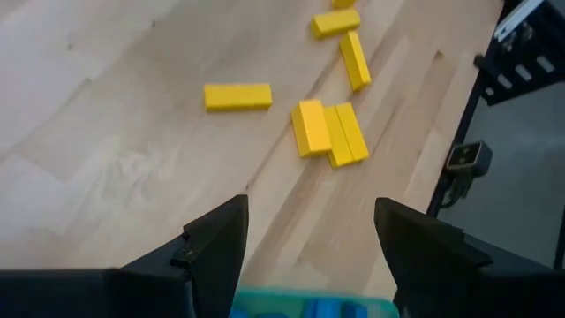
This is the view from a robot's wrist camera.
Tell me whether the teal tray at pixel (258, 300) needs to go down or up in the image to reach the yellow block at pixel (244, 96).
Answer: up
Does the yellow block at pixel (244, 96) measure more than 1.7 centimetres in width? (Y/N)
Answer: Y
